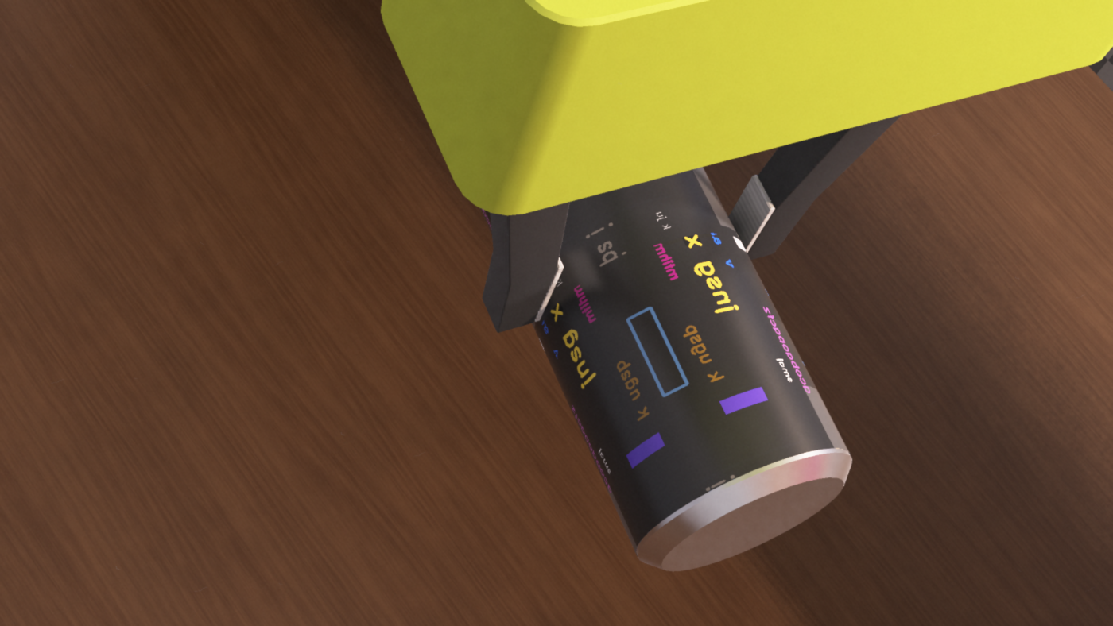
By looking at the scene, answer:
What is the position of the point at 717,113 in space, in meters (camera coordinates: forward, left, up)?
(0.298, -0.027, 0.034)

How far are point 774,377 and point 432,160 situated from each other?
1.135 metres

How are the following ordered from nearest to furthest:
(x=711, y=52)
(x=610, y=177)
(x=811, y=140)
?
1. (x=711, y=52)
2. (x=610, y=177)
3. (x=811, y=140)

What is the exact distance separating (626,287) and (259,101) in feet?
3.759

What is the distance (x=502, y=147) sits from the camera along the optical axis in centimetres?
28.4

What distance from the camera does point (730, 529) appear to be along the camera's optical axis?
39.0 centimetres

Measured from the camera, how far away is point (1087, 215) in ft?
5.336

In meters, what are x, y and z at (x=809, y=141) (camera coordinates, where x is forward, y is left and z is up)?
(0.392, -0.056, 0.038)

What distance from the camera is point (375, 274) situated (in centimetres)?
143.8

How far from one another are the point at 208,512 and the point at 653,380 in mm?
981

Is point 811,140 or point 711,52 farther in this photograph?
point 811,140

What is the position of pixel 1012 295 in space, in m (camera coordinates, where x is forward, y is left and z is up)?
(1.566, -0.405, 0.015)

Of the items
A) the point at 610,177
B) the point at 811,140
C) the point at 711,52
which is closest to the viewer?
the point at 711,52

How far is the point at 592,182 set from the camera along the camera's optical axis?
0.992 feet

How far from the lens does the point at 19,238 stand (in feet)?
4.544

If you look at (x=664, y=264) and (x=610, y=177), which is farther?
(x=664, y=264)

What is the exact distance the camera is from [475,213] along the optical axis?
1.486 meters

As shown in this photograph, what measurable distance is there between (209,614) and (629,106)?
106.0 centimetres

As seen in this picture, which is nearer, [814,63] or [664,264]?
[814,63]

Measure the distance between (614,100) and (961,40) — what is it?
0.237 ft

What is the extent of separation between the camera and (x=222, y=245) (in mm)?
1420

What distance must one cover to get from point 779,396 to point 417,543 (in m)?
0.980

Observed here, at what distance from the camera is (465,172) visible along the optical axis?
0.974 feet
